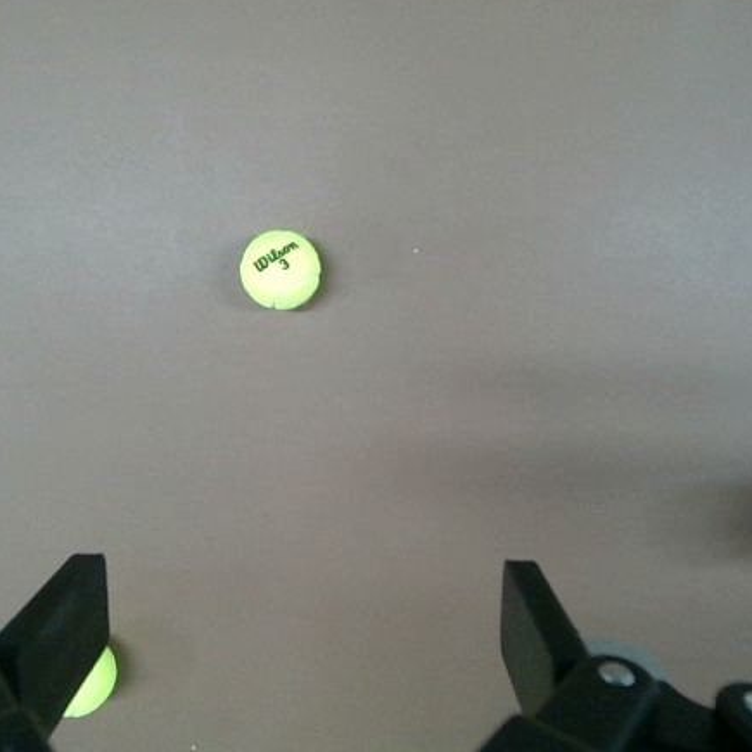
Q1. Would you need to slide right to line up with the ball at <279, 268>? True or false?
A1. False

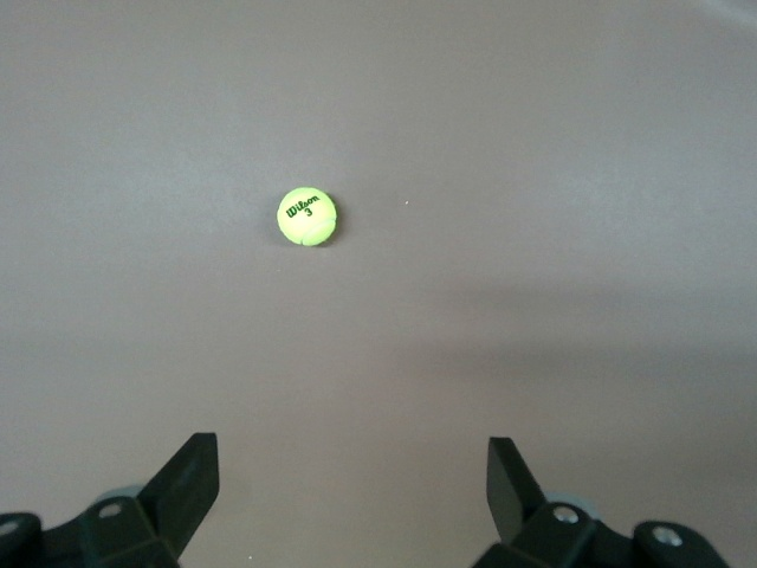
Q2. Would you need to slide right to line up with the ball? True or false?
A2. False

